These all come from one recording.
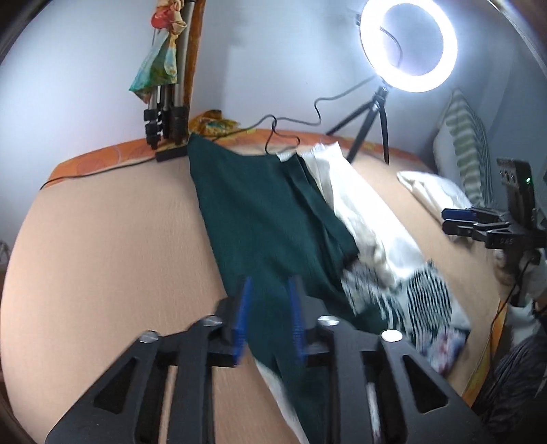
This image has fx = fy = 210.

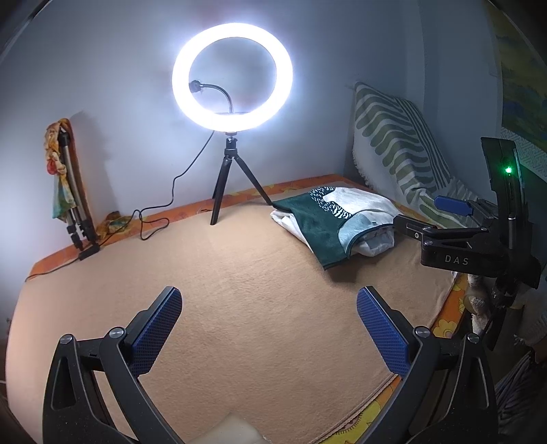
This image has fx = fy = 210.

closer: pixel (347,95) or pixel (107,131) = pixel (107,131)
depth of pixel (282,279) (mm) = 314
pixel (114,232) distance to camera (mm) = 434
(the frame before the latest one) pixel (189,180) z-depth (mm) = 266
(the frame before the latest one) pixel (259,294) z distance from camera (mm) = 170
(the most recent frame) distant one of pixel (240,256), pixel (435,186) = pixel (435,186)
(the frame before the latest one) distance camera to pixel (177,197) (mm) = 240
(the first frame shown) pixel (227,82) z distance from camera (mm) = 321
